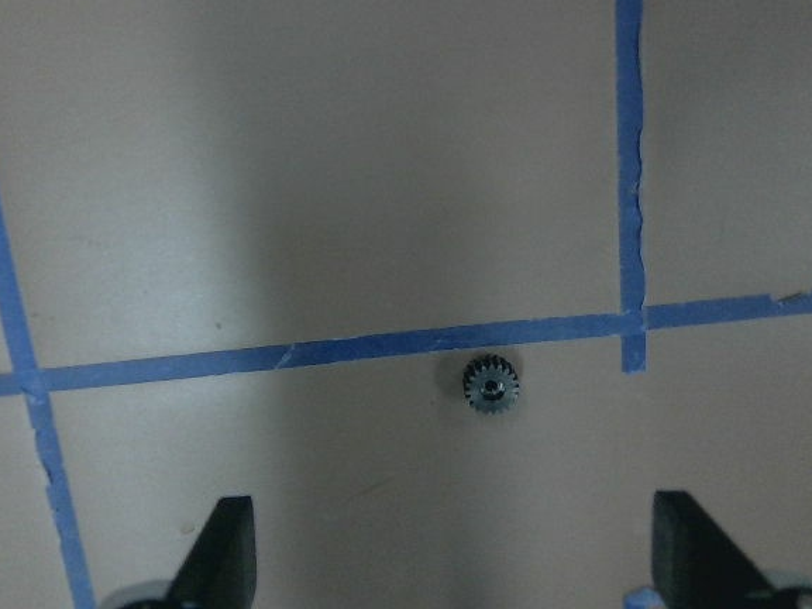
Q1. Give me the in-plane correction for aiming the gripper at the small black toothed bearing gear near x=489, y=377.
A1. 2.2 centimetres right / 0.6 centimetres up

Q2. what's the forward distance to the small black toothed bearing gear near x=489, y=377 from the fingertips along the approach axis
A2. ~9.5 centimetres

